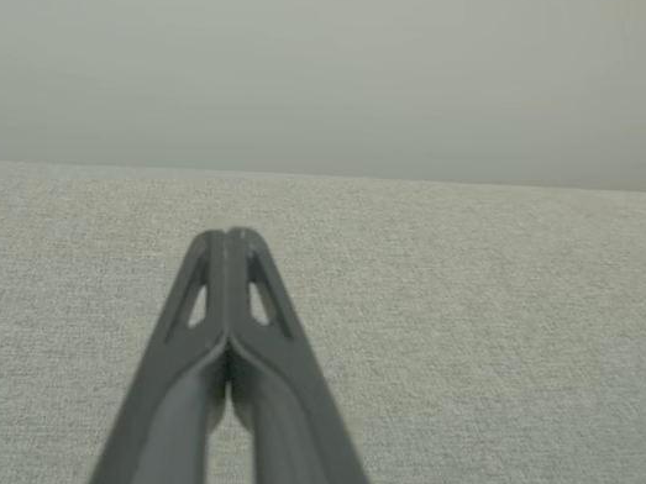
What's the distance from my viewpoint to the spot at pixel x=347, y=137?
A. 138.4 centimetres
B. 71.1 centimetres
B.
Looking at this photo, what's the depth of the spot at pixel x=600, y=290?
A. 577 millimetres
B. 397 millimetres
B.
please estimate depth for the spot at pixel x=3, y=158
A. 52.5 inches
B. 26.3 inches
B.
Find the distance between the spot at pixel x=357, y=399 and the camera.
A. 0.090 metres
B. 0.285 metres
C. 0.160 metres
B.
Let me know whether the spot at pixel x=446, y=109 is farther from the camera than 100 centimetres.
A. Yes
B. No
B.
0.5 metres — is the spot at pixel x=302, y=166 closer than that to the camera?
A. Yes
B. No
B.
